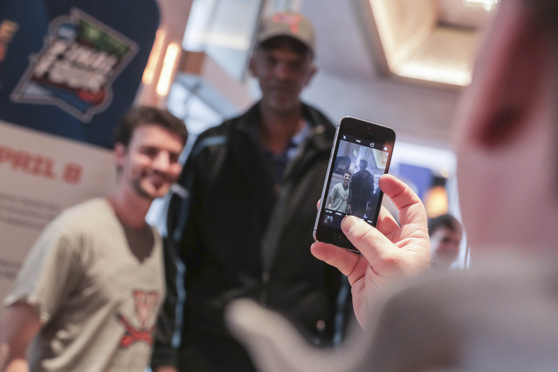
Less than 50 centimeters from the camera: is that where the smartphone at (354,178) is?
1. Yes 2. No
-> 2. No
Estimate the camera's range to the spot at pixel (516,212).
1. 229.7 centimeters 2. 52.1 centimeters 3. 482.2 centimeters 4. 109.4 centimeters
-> 2. 52.1 centimeters
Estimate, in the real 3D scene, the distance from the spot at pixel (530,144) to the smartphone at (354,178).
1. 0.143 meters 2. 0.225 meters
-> 2. 0.225 meters
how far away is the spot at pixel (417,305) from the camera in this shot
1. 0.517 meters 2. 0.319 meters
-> 1. 0.517 meters
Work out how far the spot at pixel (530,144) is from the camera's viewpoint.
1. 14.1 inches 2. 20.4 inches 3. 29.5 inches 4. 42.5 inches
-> 2. 20.4 inches
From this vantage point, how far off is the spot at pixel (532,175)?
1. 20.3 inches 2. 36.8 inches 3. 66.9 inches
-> 1. 20.3 inches
